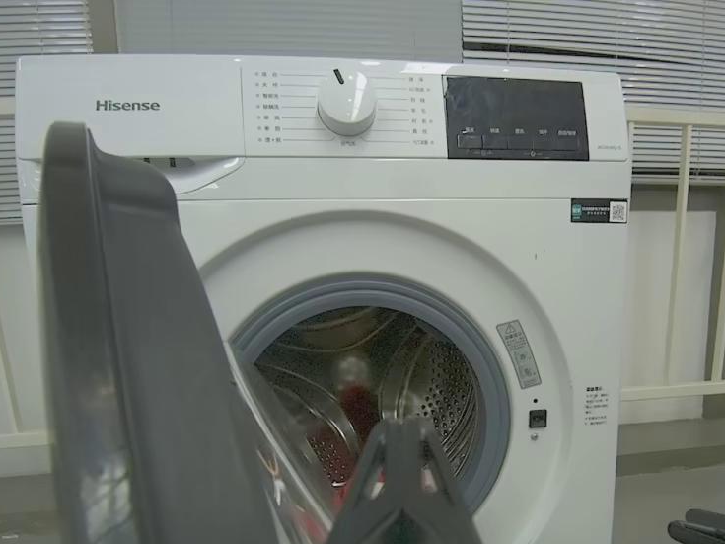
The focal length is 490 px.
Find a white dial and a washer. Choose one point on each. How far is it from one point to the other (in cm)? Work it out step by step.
White dial: pixel (344, 96), depth ≈ 42.8 cm
Washer: pixel (401, 190), depth ≈ 45.4 cm
Offset across the image ≈ 9.2 cm
Depth offset = 45.4 − 42.8 = 2.6 cm
Total distance = √(offset across the image² + depth offset²) = √(9.2² + 2.6²) = 9.6 cm
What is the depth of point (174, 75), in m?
0.41
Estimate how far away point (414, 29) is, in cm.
106.0
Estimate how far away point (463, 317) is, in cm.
49.7
